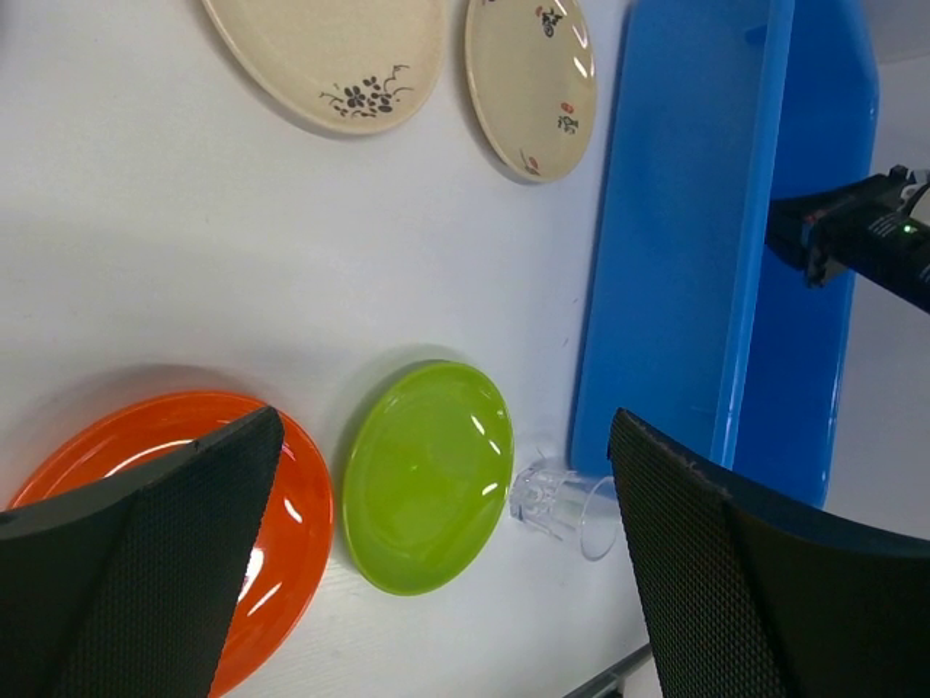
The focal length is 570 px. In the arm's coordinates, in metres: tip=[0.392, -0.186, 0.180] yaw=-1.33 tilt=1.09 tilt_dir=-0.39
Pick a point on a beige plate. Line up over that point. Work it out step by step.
Beige plate: pixel (353, 66)
Going straight down, the gripper lands at: (182, 369)
Error right in the picture ≈ 0.091 m
Error up in the picture ≈ 0.159 m
Picture right, in the arm's axes = (cos(yaw), sin(yaw)) = (cos(-1.33), sin(-1.33)) = (0.238, -0.971)
Picture up, in the arm's axes = (-sin(yaw), cos(yaw)) = (0.971, 0.238)
Move = error right × picture right + error up × picture up = 0.091 × (0.238, -0.971) + 0.159 × (0.971, 0.238) = (0.176, -0.051) m
Target = tip + move = (0.392, -0.186) + (0.176, -0.051) = (0.568, -0.237) m
Distance to move = √(0.176² + (-0.051)²) = 0.183 m
Already lined up (within 0.02 m)? 0.183 ≥ 0.02, so no
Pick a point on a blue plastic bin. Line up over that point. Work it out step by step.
Blue plastic bin: pixel (747, 101)
Going straight down, the gripper lands at: (182, 369)
Error right in the picture ≈ 0.335 m
Error up in the picture ≈ 0.176 m
Picture right, in the arm's axes = (cos(yaw), sin(yaw)) = (cos(-1.33), sin(-1.33)) = (0.238, -0.971)
Picture up, in the arm's axes = (-sin(yaw), cos(yaw)) = (0.971, 0.238)
Move = error right × picture right + error up × picture up = 0.335 × (0.238, -0.971) + 0.176 × (0.971, 0.238) = (0.251, -0.283) m
Target = tip + move = (0.392, -0.186) + (0.251, -0.283) = (0.643, -0.469) m
Distance to move = √(0.251² + (-0.283)²) = 0.378 m
Already lined up (within 0.02 m)? 0.378 ≥ 0.02, so no
